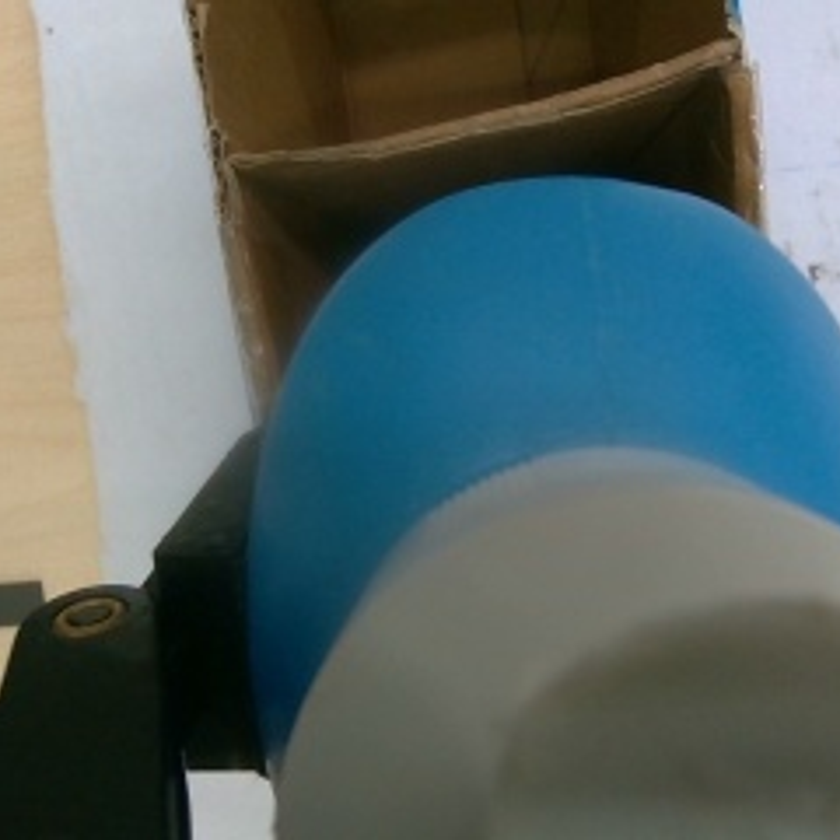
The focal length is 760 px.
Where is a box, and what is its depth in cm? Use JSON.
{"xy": [390, 103], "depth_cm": 29.5}
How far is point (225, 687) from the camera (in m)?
0.087
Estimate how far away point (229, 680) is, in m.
0.087
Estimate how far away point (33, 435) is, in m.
0.346
